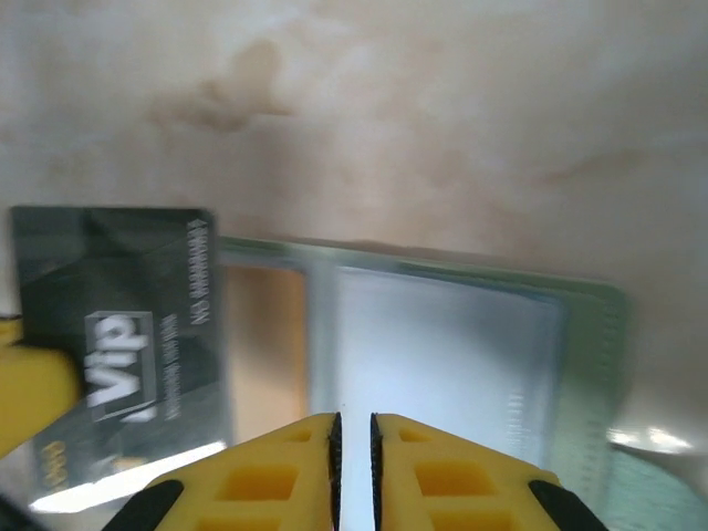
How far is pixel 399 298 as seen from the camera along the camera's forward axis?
0.13 metres

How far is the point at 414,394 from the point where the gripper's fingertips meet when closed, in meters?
0.04

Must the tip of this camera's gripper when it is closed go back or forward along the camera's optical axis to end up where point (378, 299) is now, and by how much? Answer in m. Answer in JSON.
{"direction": "forward", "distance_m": 0.036}

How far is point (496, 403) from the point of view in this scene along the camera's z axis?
0.12 metres

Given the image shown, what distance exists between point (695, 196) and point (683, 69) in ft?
0.09

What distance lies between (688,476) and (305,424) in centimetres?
8.9

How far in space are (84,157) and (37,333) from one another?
0.445ft

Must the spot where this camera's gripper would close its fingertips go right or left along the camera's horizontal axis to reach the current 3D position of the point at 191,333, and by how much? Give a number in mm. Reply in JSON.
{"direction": "left", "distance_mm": 45}

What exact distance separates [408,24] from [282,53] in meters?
0.04

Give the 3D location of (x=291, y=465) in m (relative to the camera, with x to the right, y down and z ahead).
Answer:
(-0.010, 0.031, 0.069)

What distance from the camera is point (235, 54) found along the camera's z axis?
151 millimetres

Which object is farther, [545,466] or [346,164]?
[346,164]

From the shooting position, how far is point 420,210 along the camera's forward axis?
123 mm

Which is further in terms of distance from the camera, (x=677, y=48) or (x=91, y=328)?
(x=91, y=328)

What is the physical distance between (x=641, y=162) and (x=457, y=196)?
0.04 meters

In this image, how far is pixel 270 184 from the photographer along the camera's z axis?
0.500ft

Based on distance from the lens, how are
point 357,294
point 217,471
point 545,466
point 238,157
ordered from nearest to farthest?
point 217,471
point 545,466
point 357,294
point 238,157

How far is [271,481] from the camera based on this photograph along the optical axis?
0.07m

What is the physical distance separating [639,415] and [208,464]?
0.318ft

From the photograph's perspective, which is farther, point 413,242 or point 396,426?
point 413,242

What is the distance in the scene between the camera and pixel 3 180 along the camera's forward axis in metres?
0.27

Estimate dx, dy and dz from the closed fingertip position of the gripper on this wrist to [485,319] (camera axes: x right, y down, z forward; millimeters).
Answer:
(34, -22, 22)

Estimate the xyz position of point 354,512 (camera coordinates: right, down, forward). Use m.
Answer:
(0.000, 0.085, 0.151)

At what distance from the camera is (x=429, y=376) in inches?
4.90

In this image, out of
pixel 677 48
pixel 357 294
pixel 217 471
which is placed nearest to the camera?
pixel 217 471

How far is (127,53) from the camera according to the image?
183 mm

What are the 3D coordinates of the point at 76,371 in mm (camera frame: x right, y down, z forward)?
(-75, 27, 117)
